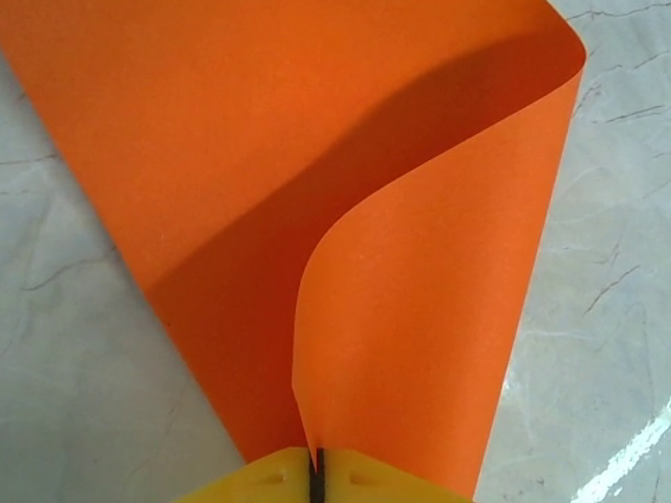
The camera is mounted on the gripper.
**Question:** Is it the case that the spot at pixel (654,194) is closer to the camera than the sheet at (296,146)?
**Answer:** Nope.

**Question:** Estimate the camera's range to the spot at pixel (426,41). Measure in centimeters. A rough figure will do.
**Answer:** Looks like 11 centimeters.

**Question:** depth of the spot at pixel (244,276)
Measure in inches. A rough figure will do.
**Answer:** The camera is 4 inches from the spot at pixel (244,276).

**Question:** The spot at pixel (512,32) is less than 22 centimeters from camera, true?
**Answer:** Yep.

